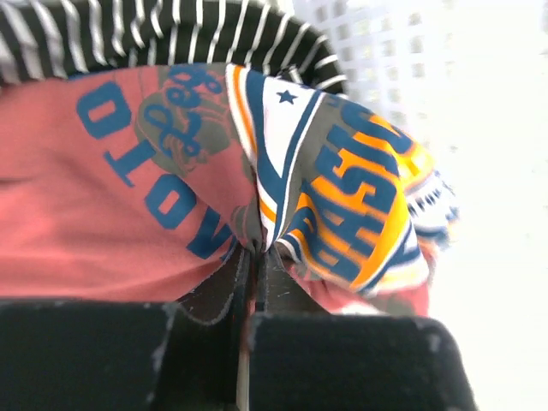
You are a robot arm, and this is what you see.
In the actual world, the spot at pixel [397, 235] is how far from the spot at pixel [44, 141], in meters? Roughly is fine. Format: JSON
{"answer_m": 0.16}
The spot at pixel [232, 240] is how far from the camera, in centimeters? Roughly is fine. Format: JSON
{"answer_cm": 15}
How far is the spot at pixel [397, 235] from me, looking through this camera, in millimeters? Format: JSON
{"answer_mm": 138}
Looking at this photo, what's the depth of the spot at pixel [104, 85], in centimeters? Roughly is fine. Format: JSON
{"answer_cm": 15}
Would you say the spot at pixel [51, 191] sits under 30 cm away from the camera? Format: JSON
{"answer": true}
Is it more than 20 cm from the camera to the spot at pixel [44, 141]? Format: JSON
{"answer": false}
